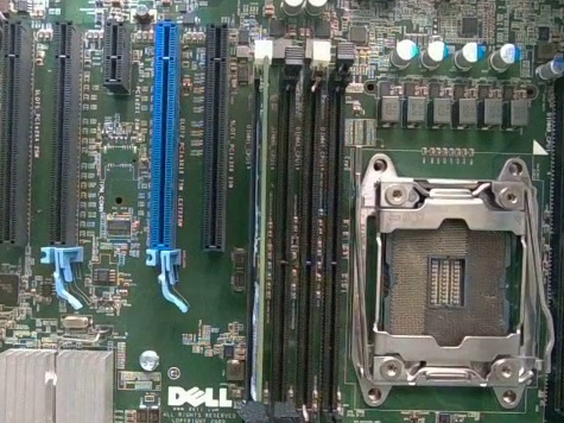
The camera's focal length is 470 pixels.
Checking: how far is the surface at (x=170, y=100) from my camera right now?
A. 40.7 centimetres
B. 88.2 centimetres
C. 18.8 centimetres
C
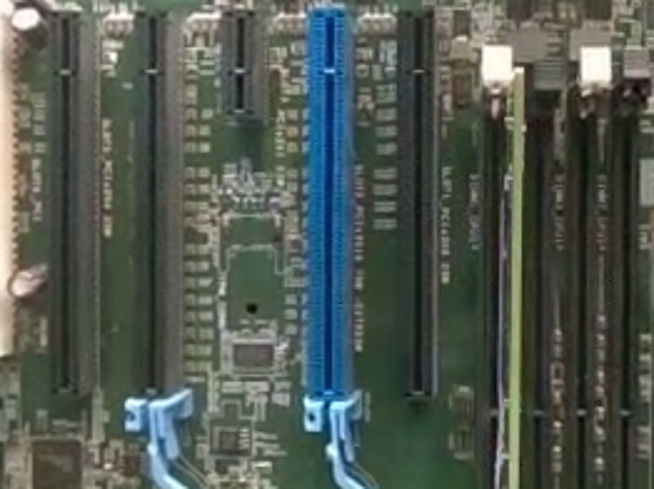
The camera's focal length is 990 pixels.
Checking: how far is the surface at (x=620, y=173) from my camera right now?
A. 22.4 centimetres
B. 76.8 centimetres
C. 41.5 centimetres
A
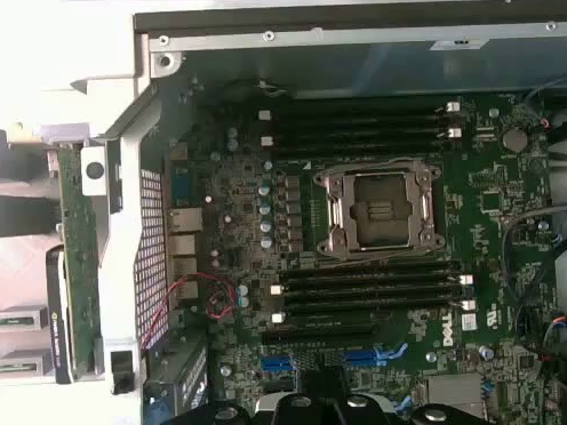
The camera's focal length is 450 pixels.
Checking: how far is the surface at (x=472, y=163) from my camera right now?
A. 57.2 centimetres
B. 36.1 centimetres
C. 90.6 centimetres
B
